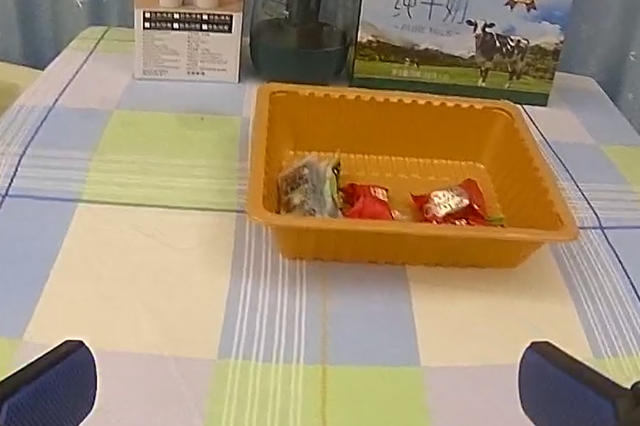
Q1. Suppose the picture is rotated 270 degrees clockwise. Is the white product box located at 192,1 then in the top or bottom half?
A1. bottom

Q2. If the blue milk carton located at 464,12 were pushed a little toward the left edge of the frame, would it get farther from the centre?
A2. no

